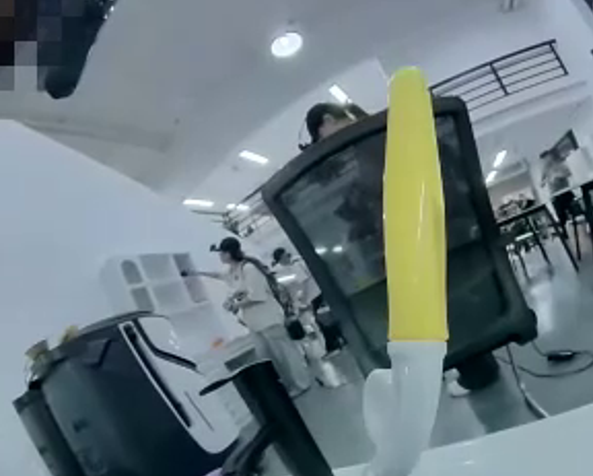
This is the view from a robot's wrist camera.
Q: In this picture, how far from the camera is the spot at (229, 332) in centimetres? Just the number.
A: 341
Q: How much farther than the spot at (155, 444) is the spot at (559, 170) from the camera in centimetres? Just the number.
A: 327
Q: How far back from the lens is the spot at (151, 256) in centimetres? Just the number.
A: 320
Q: Is it more than 100 centimeters from the camera to the spot at (328, 413)?
A: Yes
Q: distance from camera to the spot at (239, 378) in centimetres? Just the number.
A: 28
Q: What's the range from the camera to the spot at (157, 306) in centimetres? Just the number.
A: 288
